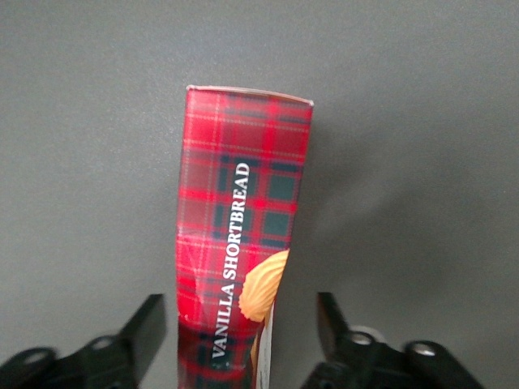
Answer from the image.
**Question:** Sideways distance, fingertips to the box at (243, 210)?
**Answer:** 0.6 cm to the right

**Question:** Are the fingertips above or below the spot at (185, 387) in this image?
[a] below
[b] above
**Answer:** [b]

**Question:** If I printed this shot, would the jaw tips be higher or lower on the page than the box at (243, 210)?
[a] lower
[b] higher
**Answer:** [a]

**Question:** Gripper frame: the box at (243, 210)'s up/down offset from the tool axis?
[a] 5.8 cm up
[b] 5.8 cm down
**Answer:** [a]

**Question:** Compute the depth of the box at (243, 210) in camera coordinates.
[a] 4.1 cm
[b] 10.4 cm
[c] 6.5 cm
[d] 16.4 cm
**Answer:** [b]

